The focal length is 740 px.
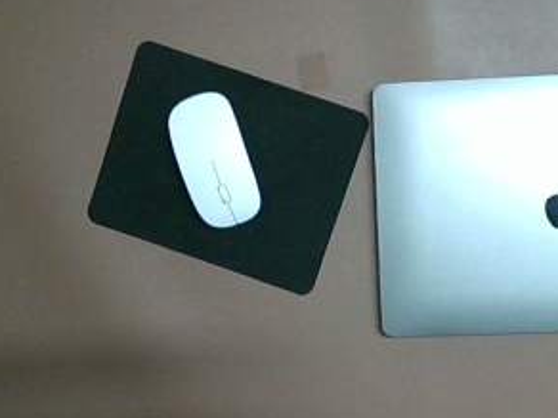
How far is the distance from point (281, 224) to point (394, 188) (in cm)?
10.0

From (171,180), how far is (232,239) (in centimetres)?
7.3

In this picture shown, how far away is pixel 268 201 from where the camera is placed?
2.091 ft

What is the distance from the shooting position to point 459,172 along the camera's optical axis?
607 millimetres

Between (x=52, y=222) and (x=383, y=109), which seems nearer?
(x=383, y=109)

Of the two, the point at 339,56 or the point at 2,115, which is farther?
the point at 2,115

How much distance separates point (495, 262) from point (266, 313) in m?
0.200

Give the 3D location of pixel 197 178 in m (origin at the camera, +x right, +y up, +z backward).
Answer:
(-0.066, 0.024, -0.622)

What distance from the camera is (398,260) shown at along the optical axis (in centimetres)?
61.6

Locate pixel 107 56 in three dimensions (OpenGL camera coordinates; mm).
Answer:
(-144, 128, -655)

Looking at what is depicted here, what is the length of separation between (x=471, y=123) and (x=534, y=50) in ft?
0.255

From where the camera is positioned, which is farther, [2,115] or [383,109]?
[2,115]

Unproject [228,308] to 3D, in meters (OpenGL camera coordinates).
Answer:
(-0.043, -0.087, -0.644)

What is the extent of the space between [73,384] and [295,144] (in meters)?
0.292

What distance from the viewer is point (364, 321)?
0.627 metres

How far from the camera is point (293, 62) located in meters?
0.632

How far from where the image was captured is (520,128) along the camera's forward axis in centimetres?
60.0

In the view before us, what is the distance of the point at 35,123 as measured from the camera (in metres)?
0.665

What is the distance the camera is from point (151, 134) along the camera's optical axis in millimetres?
651

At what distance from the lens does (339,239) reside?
629 millimetres

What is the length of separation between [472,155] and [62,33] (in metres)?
0.362
